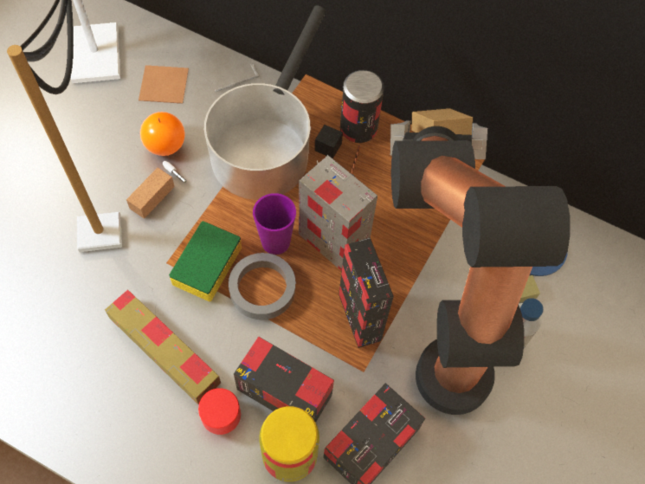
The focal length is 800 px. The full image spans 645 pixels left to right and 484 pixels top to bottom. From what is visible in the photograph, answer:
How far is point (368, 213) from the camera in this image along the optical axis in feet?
3.815

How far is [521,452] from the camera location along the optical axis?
114.9cm

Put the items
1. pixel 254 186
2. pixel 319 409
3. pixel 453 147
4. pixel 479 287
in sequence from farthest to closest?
pixel 254 186 > pixel 319 409 > pixel 453 147 > pixel 479 287

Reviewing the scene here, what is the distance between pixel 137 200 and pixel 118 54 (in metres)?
0.322

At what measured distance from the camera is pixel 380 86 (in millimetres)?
1288

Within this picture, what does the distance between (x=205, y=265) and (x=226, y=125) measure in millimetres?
276

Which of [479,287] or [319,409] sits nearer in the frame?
[479,287]

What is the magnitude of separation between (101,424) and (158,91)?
596 mm

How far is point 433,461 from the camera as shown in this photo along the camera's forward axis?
1139 millimetres

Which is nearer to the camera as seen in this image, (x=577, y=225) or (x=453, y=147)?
(x=453, y=147)

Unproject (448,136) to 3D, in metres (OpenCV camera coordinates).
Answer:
(0.169, -0.142, 1.070)

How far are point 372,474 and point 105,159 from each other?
2.260 feet

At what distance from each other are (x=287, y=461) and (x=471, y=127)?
59.4 centimetres

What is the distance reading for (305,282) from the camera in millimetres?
1260

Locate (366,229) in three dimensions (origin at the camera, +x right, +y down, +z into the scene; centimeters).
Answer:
(6.7, -2.0, 121.0)

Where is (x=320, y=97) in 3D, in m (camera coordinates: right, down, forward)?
(-0.003, -0.259, 1.425)

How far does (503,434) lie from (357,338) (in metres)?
0.252

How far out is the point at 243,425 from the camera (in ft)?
3.788

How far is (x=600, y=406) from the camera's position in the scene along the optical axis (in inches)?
46.57

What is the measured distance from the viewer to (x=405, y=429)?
1.097m

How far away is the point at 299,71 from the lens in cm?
188.9

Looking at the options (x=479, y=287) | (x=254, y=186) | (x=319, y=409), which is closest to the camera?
(x=479, y=287)
